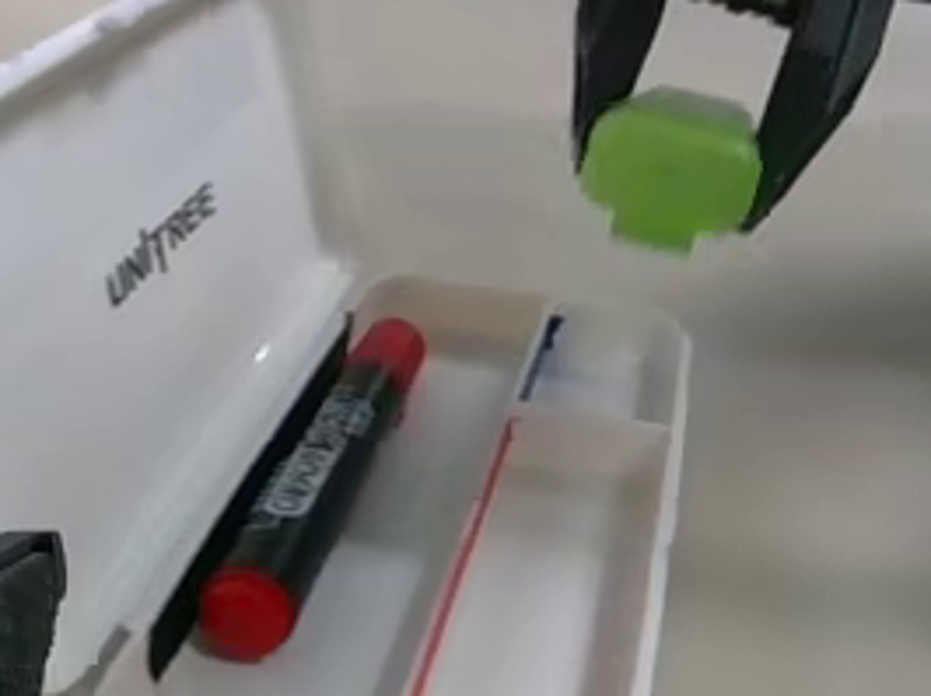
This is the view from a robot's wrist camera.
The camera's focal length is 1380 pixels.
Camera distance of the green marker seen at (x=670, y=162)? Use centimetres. ~24 cm
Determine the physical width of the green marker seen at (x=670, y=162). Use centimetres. ~3 cm
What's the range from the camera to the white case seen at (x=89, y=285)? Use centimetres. ~23 cm
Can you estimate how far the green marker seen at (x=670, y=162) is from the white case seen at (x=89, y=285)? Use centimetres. ~10 cm
